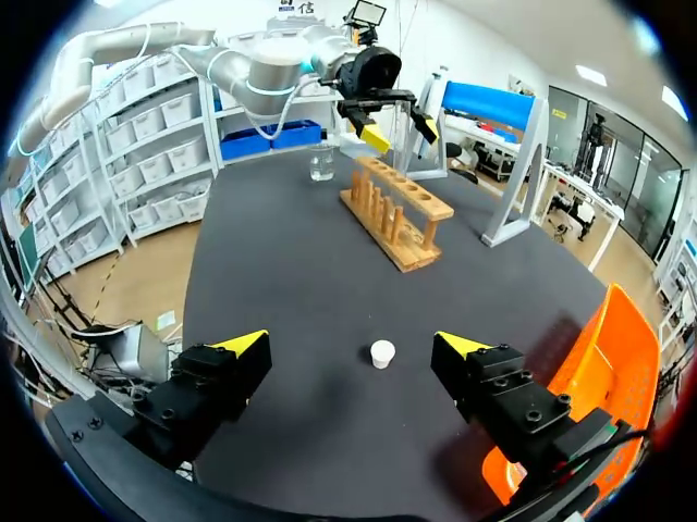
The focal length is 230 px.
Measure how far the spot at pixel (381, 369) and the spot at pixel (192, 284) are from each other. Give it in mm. 284 mm
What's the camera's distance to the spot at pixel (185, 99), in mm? 1124 mm
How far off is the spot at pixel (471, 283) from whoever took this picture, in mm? 285 mm
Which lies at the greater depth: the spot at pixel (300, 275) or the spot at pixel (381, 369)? the spot at pixel (300, 275)
